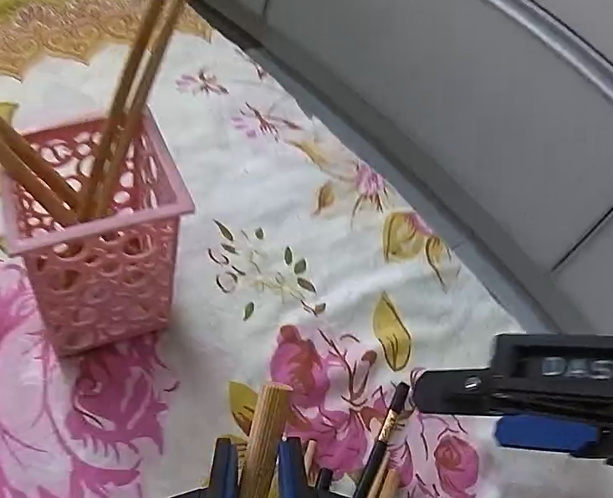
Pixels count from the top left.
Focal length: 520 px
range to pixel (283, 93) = 45.2 cm
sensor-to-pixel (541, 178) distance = 70.9 cm
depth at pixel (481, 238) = 85.0 cm
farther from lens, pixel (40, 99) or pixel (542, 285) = pixel (542, 285)
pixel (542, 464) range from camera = 28.6 cm
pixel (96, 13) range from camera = 45.8 cm
